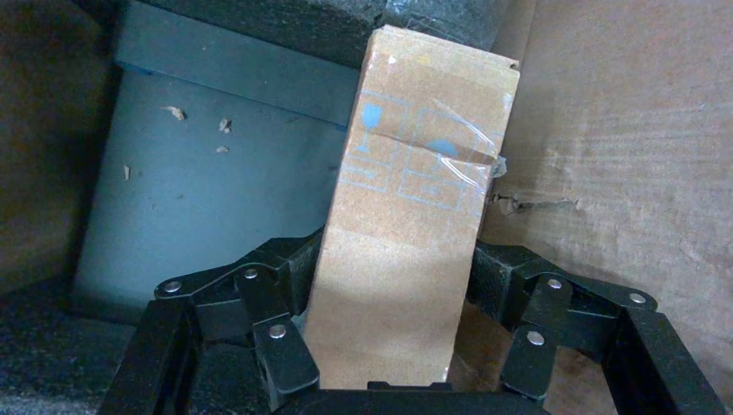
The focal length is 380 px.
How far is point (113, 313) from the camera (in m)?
0.279
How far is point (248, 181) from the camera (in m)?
0.280
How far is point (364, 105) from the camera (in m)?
0.126
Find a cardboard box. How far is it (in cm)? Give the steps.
Location: (438, 86)
Edges: (333, 201), (475, 235)
Size in the image = sqrt((475 - 333)^2 + (235 - 201)^2) = 146 px
Real size ≈ 5.0 cm
Distance = focal length * real size / size in the image = 380 * 5.0 / 146 = 13.0 cm
